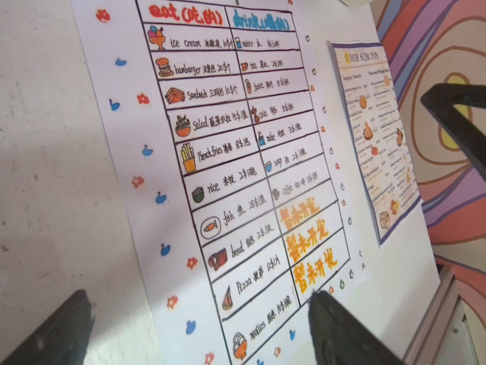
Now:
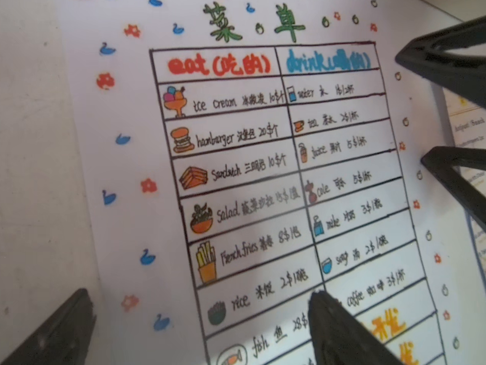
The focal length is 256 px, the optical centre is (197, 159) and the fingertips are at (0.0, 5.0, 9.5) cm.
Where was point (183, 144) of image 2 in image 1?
[165, 70]
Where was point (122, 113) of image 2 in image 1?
[118, 42]
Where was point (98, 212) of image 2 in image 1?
[107, 114]
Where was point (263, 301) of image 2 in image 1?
[228, 188]
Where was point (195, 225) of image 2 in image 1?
[179, 130]
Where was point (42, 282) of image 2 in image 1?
[62, 157]
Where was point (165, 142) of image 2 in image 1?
[152, 68]
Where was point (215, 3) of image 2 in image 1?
out of view
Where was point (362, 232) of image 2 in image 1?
[289, 145]
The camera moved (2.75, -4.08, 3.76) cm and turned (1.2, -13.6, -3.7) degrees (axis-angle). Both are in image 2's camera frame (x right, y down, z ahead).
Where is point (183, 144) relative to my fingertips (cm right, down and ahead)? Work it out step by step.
In image 1: (165, 70)
Lens distortion: small, but non-square pixels can throw off triangulation
Estimated depth ≈ 11.9 cm
Right of the camera = (x - centre x) · depth / focal length = (183 - 197) · 11.9 / 256 = -0.7 cm
Down from the camera = (y - centre y) · depth / focal length = (144 - 159) · 11.9 / 256 = -0.7 cm
Offset = (right, down, depth) - fingertips = (-0.7, -0.7, 11.9) - (0.0, 5.0, 9.5) = (-0.7, -5.7, 2.4) cm
If I closed now, would that point be between the fingertips? no
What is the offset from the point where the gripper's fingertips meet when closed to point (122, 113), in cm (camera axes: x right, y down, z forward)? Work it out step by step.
In image 1: (118, 42)
Lens distortion: small
With the camera's turn undone = (118, 42) rotated by (-1.2, 13.6, 3.7) degrees = (189, 50)
Disparity in x = 189 - 122 = 67 px
Pixels from centre = 189 - 197 = -8 px
Depth = (focal length · move right - pixels from centre · move ahead) / disparity = (256 · 2.75 - (-8) · 3.76) / 67 = (704 - (-30.08)) / 67 = 734.08 / 67 = 11.0 cm
Right of the camera = (x - centre x) · depth / focal length = (122 - 197) · 11.0 / 256 = -3.2 cm
Down from the camera = (y - centre y) · depth / focal length = (113 - 159) · 11.0 / 256 = -2.0 cm
Offset = (right, down, depth) - fingertips = (-3.2, -2.0, 11.0) - (0.0, 5.0, 9.5) = (-3.2, -7.0, 1.5) cm
If I closed now, would that point be between the fingertips? no
